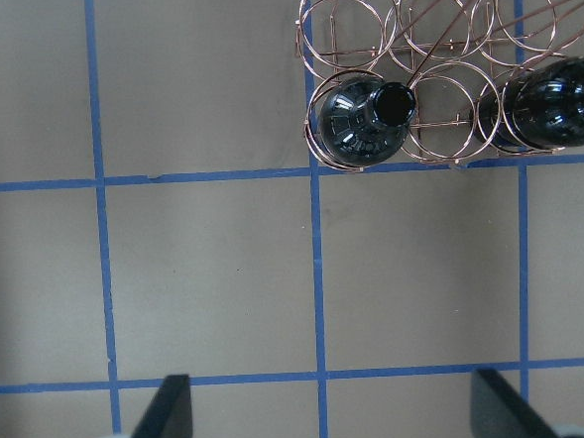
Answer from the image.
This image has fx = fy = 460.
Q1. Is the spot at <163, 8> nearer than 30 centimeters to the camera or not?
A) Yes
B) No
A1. B

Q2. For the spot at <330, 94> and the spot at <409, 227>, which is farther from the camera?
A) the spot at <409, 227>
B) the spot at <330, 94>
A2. A

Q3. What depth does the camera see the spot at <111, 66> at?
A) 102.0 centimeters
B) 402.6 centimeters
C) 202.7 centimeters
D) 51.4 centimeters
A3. D

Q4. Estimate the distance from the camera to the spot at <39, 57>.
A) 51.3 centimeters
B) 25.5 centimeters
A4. A

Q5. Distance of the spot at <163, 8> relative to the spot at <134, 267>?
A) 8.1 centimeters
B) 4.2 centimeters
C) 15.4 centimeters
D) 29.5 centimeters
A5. D

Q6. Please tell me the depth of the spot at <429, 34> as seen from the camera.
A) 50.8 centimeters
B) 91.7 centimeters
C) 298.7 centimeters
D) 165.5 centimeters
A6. A

